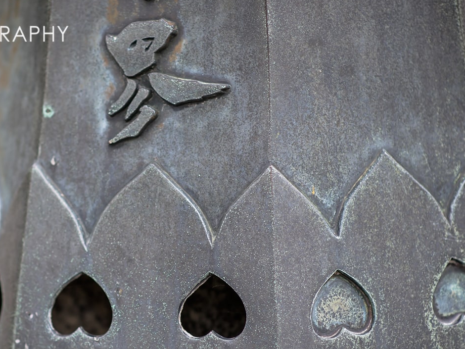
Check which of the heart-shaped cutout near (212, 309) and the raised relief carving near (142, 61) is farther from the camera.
The heart-shaped cutout

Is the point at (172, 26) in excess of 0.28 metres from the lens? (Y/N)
Y

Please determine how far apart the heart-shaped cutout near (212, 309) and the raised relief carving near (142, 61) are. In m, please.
0.203 metres

